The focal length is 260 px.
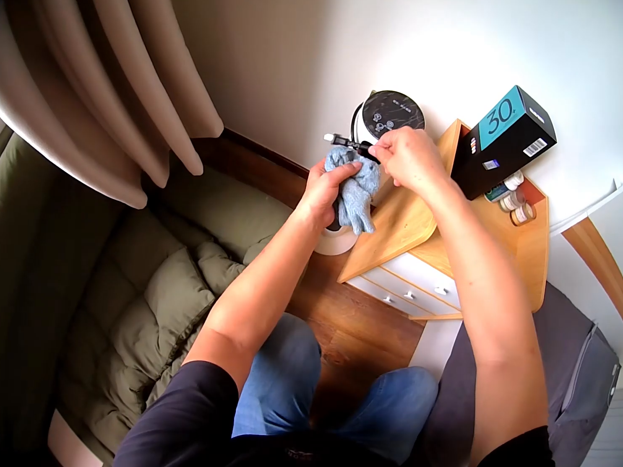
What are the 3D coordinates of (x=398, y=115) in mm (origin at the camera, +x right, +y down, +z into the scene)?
(156, -211, 411)

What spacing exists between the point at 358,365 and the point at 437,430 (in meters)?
0.414

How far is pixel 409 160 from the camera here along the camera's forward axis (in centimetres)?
31.1

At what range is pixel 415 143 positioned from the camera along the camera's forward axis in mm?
308

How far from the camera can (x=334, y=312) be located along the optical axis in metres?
0.861

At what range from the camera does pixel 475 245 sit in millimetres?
262

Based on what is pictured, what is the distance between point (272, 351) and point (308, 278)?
1.555 ft

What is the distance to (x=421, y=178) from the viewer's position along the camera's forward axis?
0.304 m

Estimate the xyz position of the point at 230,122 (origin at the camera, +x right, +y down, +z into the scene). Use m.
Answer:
(-0.322, -0.431, 0.909)

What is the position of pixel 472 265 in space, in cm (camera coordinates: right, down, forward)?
(18.9, 3.9, 26.1)

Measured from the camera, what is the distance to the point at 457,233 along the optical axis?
279 mm

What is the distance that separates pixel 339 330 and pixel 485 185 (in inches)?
25.57

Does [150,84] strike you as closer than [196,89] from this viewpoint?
Yes

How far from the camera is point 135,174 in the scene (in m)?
0.558

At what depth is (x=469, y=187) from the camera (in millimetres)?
450

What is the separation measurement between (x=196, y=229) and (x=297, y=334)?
0.504 metres

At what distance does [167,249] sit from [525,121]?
0.892m

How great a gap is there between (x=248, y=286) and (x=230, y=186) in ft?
1.615

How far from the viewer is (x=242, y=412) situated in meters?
0.367
